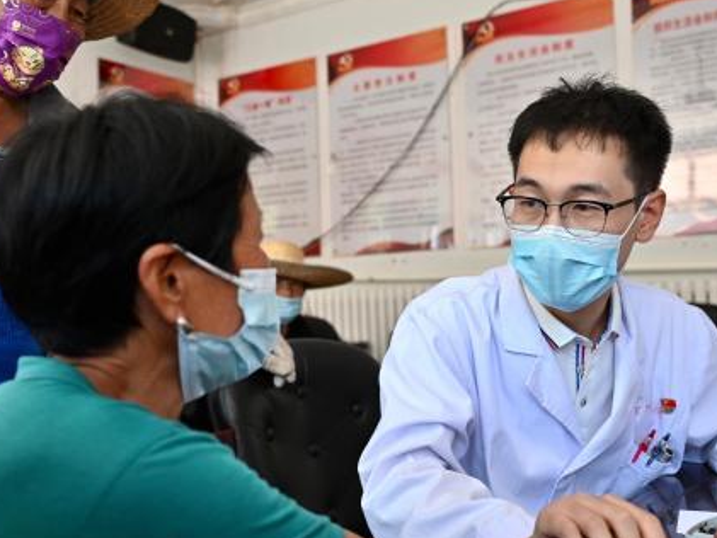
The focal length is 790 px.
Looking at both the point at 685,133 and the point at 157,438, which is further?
the point at 685,133

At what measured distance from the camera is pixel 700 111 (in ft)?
11.7

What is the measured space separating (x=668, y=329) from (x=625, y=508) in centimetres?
70

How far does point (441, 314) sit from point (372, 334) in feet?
10.2

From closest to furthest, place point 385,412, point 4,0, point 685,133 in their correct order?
point 385,412 < point 4,0 < point 685,133

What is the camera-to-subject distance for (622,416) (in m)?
1.21

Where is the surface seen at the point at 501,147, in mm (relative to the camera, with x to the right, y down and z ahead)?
(722, -615, 4044)

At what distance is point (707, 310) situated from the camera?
10.8 feet

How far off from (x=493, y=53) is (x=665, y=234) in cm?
125

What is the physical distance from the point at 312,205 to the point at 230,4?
1347 mm

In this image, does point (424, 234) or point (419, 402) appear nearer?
point (419, 402)

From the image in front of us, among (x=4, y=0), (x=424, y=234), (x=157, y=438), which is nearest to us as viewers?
(x=157, y=438)

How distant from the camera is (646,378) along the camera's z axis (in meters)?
1.34

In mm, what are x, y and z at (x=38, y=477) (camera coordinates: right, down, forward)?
(-227, 148, 548)

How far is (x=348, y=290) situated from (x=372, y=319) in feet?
0.79

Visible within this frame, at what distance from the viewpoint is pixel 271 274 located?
2.73ft

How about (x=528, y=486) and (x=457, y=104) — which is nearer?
(x=528, y=486)

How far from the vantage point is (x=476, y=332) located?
1.28 metres

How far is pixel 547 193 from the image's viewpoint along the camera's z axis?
1.30 m

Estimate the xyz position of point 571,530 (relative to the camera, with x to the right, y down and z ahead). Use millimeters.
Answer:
(209, 258, 784)

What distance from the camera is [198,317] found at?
2.45 feet

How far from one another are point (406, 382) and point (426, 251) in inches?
123

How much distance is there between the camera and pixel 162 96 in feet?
2.44
